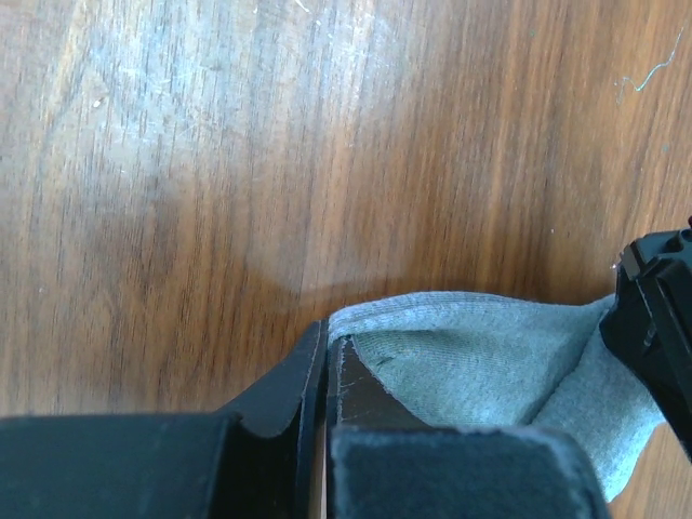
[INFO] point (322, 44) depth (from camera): 13.8cm
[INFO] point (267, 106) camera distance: 13.4cm
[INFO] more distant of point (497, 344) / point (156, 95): Point (497, 344)
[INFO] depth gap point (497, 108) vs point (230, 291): 3.0cm
